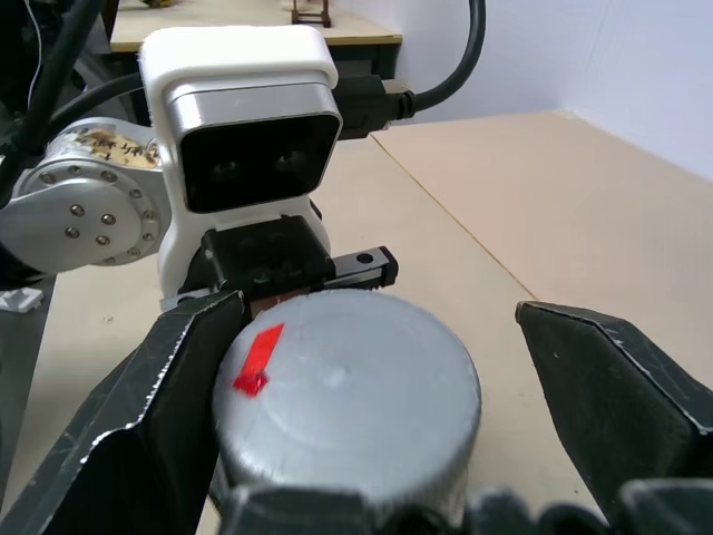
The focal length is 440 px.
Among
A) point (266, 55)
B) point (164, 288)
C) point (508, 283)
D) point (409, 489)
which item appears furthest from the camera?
point (508, 283)

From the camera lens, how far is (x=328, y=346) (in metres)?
0.08

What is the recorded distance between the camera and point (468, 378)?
81 millimetres

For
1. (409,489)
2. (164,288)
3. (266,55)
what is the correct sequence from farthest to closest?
(164,288)
(266,55)
(409,489)

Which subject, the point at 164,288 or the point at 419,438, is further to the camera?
the point at 164,288

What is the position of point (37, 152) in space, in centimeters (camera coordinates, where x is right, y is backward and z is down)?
(-11.1, -15.4, -4.1)

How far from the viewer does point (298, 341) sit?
0.276ft

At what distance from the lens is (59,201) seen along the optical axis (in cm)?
18.1

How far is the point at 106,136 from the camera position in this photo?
0.18m

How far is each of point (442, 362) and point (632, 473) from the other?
0.03m

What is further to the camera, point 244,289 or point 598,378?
point 244,289

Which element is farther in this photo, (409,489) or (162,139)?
(162,139)

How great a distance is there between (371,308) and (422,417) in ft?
0.09

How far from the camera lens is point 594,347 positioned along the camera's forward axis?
0.07 metres

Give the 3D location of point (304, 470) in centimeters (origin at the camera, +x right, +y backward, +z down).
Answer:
(-0.7, -6.6, 3.0)

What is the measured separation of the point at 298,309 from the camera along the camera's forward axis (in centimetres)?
9.2

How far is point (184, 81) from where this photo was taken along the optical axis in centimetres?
10.3

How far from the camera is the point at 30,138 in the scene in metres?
0.15

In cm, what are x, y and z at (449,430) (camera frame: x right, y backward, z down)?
(1.6, -7.2, 2.7)

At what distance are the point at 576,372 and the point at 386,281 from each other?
0.306 ft

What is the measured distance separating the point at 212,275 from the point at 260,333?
0.199 ft

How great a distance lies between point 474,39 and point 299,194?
82 millimetres

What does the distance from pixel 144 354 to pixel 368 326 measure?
0.04 meters
